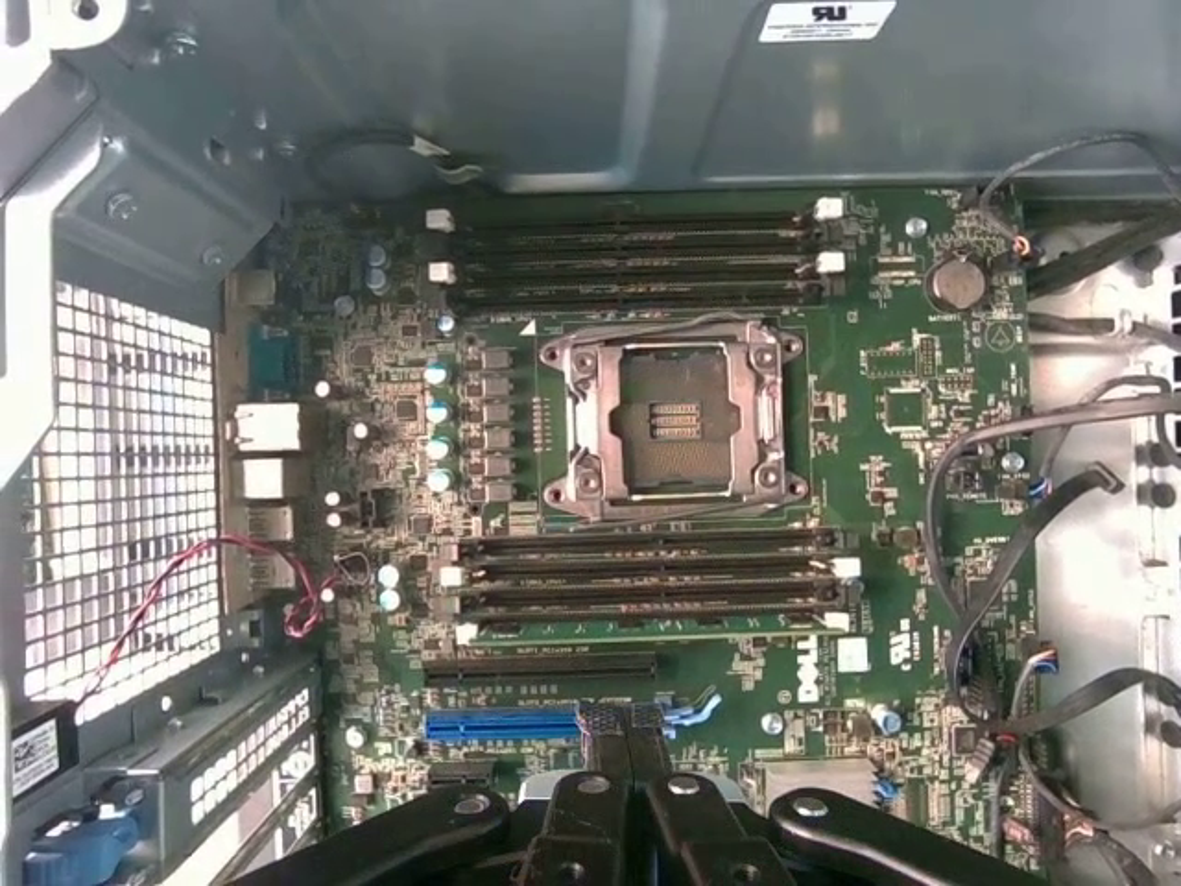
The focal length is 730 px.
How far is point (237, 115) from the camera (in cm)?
21.1
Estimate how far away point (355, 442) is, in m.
0.29
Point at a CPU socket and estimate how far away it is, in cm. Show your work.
Location: (674, 423)
Endpoints: (567, 421), (783, 415)
Span in pixels = sqrt((783 - 567)^2 + (421 - 415)^2) = 216 px
True span ≈ 8.5 cm
Depth = focal length * true span / span in pixels = 730 * 8.5 / 216 = 28.7 cm
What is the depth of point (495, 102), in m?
0.22
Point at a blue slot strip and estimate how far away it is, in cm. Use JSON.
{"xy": [510, 722], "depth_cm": 28.1}
